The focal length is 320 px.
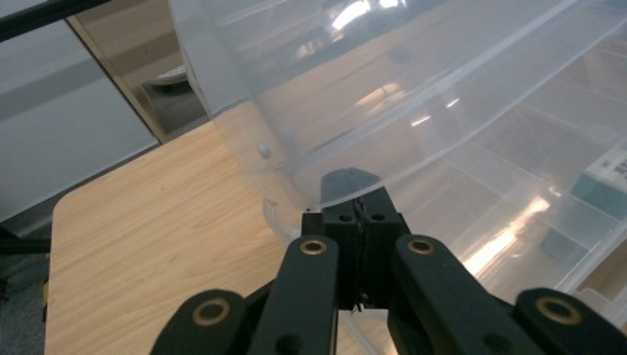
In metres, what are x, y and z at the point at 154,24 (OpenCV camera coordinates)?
(-0.606, -0.579, 1.209)

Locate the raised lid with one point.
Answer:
[413,67]

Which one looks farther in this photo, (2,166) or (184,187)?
(2,166)

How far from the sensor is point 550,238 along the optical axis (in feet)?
0.818

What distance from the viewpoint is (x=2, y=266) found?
1.197m

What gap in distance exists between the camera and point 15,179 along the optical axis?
4.017 ft

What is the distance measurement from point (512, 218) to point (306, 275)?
263mm

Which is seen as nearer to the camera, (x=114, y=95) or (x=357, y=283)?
(x=357, y=283)

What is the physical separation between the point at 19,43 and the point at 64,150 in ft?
1.306

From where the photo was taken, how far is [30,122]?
1147 millimetres

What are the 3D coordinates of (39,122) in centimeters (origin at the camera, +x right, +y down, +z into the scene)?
(-100.3, -20.0, 116.1)

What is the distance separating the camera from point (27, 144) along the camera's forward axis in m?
1.179

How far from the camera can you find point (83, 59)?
1.130 meters

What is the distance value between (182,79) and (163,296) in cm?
173.4

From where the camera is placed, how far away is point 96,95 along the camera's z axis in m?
1.212

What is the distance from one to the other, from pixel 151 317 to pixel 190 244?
76 mm

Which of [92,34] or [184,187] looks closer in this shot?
[184,187]

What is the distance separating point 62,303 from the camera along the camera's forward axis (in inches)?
12.85
